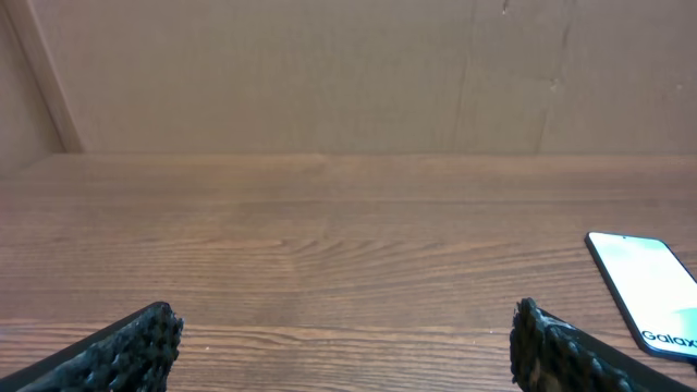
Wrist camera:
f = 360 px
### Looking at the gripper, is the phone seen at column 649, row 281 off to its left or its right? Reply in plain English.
With the gripper as reference, the phone seen at column 649, row 281 sits to the right.

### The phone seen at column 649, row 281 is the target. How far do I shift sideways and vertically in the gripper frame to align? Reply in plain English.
To line the gripper up with the phone seen at column 649, row 281 in its own frame, it should move 282 mm right and 144 mm down.

